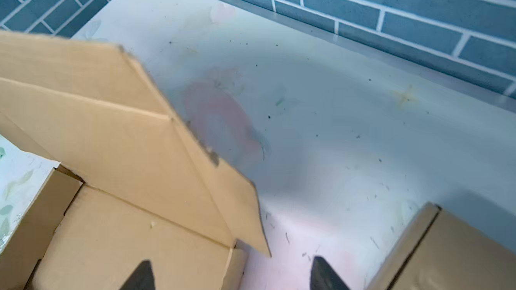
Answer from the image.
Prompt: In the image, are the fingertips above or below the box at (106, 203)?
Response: below

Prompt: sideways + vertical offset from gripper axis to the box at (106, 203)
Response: 17.1 cm left and 18.0 cm down

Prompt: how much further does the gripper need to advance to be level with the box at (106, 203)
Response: 22.6 cm

